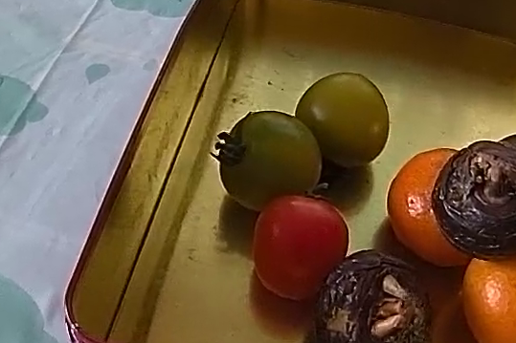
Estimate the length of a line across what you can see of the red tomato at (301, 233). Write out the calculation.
True size ≈ 3.4 cm
Edges: (293, 301), (306, 197)
Size in the image = √((306 − 293)² + (301 − 197)²) = 105 px
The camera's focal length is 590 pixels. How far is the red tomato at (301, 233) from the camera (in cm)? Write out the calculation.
Distance from the camera = focal length × true size ÷ size in the image = 590 × 3.4 ÷ 105 = 19.1 cm
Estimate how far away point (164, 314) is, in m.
0.199
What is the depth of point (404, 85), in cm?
25.3
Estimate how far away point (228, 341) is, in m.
0.193
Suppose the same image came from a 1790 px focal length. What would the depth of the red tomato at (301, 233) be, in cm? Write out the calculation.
Distance from the camera = focal length × true size ÷ size in the image = 1790 × 3.4 ÷ 105 = 58.0 cm
